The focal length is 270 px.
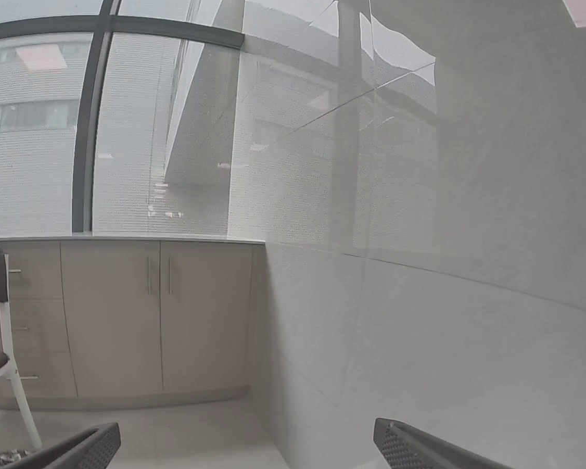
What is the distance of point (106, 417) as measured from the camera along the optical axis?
0.797 m

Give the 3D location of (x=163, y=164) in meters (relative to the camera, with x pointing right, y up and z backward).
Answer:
(-0.693, 0.409, -1.388)

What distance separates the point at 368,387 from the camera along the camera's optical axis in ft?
1.782

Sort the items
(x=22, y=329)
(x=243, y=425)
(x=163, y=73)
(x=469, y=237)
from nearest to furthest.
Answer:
(x=469, y=237)
(x=22, y=329)
(x=243, y=425)
(x=163, y=73)

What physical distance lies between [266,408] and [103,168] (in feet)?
4.746

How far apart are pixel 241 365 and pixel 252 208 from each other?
0.721m

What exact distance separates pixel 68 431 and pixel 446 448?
1.300m

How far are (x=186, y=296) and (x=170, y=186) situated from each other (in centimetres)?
72.9

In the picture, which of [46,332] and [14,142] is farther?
[14,142]

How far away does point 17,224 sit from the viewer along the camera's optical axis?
0.983 metres

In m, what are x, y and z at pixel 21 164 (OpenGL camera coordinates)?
(-1.392, 0.464, -0.992)

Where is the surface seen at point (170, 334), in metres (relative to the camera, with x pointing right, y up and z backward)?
(-0.480, -0.388, -0.945)

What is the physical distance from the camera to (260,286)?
110.5 cm

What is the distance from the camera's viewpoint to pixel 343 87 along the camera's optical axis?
0.714 metres

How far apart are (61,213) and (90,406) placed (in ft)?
3.272

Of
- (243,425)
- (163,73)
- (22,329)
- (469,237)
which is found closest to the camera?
(469,237)

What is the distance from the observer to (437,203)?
0.469m

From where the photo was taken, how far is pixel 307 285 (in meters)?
0.810

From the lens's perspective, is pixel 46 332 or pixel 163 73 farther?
pixel 163 73

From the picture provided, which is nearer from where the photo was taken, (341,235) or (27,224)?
(341,235)

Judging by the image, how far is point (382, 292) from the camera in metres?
0.559

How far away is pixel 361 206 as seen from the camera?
63.9 cm

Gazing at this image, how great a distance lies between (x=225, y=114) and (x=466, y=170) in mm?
1452
